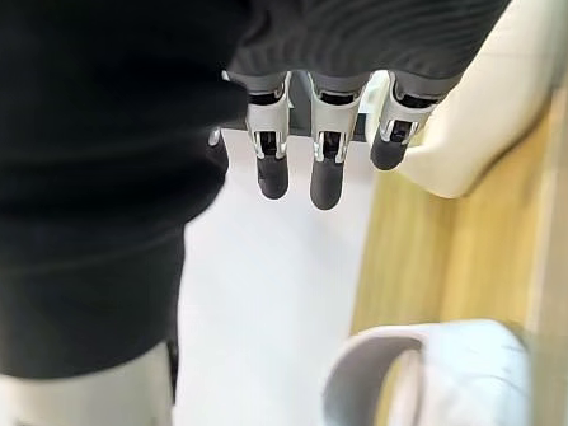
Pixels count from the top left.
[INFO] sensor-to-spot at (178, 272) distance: 3 in.
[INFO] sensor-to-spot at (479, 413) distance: 5 in.
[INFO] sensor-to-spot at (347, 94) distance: 4 in.
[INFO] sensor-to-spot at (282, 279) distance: 17 in.
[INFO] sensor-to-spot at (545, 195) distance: 6 in.
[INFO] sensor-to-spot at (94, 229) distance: 2 in.
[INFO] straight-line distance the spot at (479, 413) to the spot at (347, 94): 5 in.
